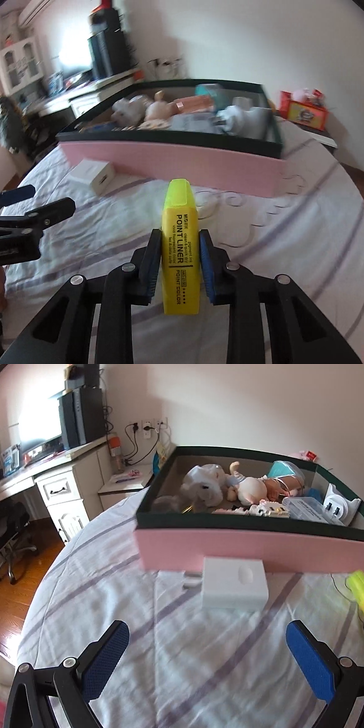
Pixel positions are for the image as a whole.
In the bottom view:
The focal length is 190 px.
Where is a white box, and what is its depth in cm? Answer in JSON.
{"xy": [234, 586], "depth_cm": 13.7}
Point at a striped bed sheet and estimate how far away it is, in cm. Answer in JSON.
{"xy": [180, 672], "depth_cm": 10.9}
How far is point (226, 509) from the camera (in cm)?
22.7
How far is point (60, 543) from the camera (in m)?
1.249
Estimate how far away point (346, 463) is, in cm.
107.1
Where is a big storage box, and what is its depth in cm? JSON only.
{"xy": [260, 552], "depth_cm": 15.2}
